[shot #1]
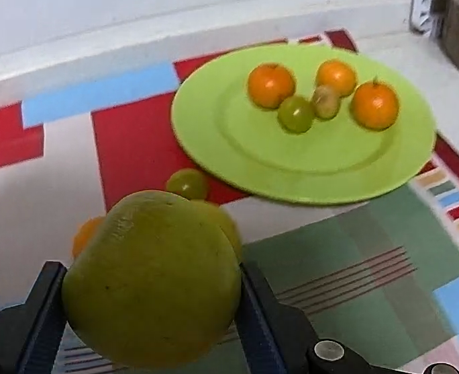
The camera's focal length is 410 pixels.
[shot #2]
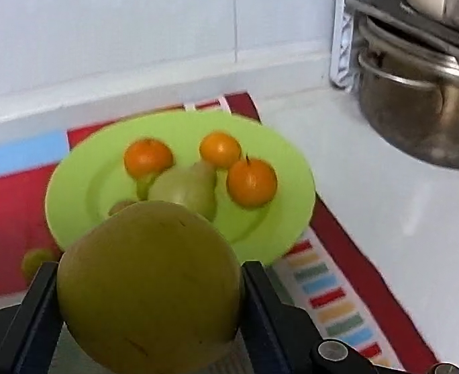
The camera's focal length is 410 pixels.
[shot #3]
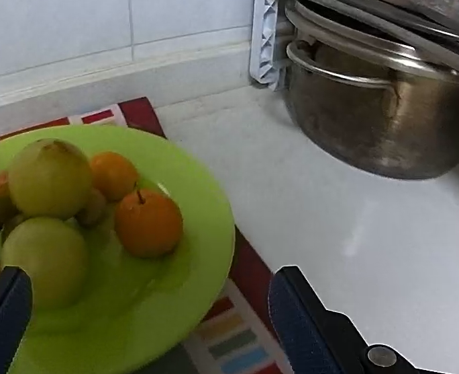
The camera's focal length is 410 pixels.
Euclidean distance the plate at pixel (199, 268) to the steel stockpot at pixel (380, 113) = 17.7 cm
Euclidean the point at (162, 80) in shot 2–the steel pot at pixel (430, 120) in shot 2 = 27.8 cm
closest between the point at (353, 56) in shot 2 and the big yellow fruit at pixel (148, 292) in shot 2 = the big yellow fruit at pixel (148, 292) in shot 2
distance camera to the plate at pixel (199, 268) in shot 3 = 22.9 cm
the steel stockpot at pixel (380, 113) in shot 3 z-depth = 29.6 cm
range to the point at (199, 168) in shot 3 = 28.8 cm
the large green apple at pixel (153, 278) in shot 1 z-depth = 9.1 cm
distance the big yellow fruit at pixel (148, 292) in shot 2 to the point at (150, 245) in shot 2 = 1.1 cm
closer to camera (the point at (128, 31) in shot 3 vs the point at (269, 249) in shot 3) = the point at (269, 249) in shot 3
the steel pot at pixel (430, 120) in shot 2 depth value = 36.1 cm
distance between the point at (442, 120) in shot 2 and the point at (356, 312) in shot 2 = 20.4 cm
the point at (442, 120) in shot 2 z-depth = 35.3 cm
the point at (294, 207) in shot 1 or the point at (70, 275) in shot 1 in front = the point at (70, 275) in shot 1
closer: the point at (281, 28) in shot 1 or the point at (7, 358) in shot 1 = the point at (7, 358) in shot 1
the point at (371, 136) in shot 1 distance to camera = 32.3 cm
